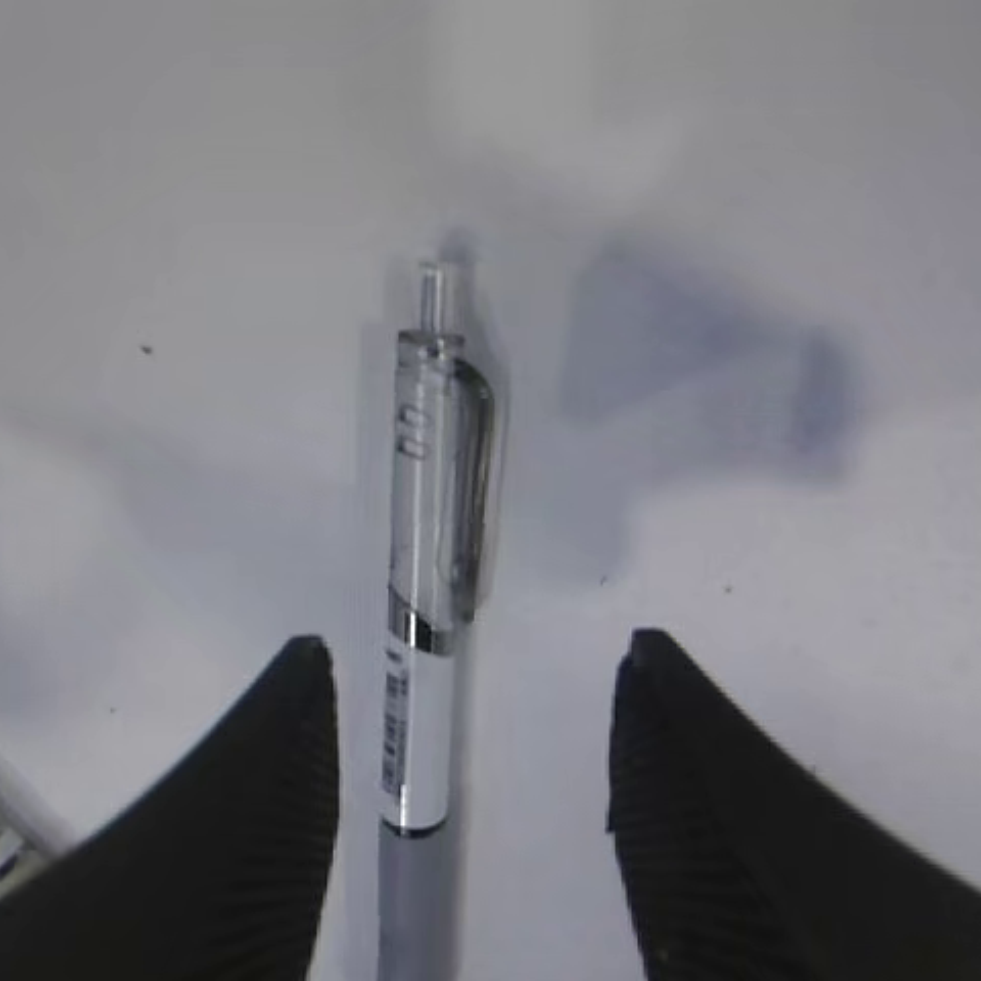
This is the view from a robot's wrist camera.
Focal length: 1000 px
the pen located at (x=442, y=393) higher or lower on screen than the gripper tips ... higher
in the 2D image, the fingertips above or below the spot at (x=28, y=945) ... above
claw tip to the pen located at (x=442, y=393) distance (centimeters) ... 5.1
